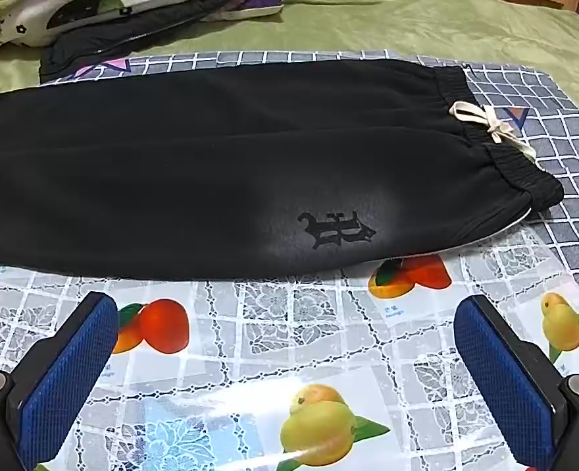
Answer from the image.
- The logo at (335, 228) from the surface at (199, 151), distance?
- 18.0 centimetres
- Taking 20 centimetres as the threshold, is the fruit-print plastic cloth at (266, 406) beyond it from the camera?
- yes
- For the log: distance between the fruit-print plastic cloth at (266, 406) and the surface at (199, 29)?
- 71.3 centimetres
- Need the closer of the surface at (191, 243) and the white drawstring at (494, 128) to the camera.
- the surface at (191, 243)
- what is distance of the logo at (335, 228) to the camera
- 38.9 centimetres
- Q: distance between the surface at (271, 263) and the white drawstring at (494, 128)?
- 34.6 centimetres
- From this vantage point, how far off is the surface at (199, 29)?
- 72.6 centimetres
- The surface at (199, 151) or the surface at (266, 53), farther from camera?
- the surface at (266, 53)
